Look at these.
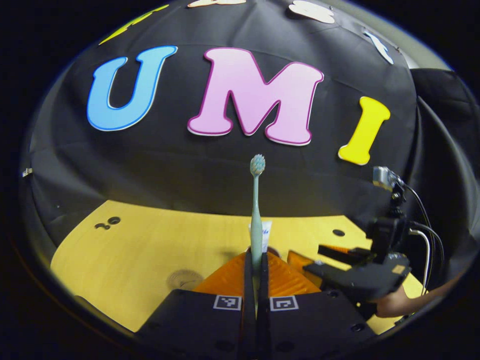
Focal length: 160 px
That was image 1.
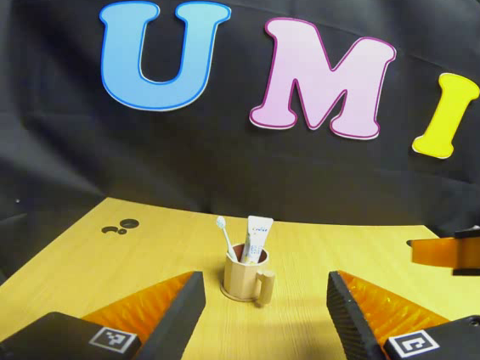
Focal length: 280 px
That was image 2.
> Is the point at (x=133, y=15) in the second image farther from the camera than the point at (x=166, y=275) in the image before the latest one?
Yes
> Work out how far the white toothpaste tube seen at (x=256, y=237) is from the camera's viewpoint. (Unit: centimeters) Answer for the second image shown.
Approx. 45 centimeters
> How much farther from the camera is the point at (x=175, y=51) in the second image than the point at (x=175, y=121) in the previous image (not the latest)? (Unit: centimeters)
18 centimeters
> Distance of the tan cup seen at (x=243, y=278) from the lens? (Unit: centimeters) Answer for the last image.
Approx. 45 centimeters
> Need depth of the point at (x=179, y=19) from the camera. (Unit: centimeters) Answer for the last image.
Approx. 54 centimeters
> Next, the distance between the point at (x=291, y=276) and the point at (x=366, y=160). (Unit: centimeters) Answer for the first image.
Approx. 64 centimeters
